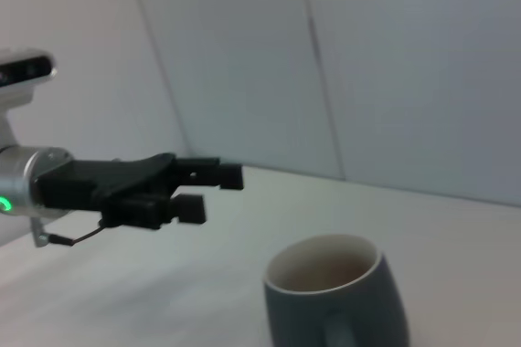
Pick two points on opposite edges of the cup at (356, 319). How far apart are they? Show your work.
Physical size ~ 8.7 cm
Opposite edges: (272, 337), (403, 310)
Size in the image = sqrt((403 - 272)**2 + (337 - 310)**2) = 134 px
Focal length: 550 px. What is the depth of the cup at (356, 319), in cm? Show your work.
Distance from the camera = focal length * physical size / size in the image = 550 * 8.7 / 134 = 35.7 cm
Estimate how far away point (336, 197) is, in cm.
68.0
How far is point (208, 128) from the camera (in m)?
0.93
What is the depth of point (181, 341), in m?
0.49
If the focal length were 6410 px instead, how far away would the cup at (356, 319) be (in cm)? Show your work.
Distance from the camera = focal length * physical size / size in the image = 6410 * 8.7 / 134 = 416.2 cm
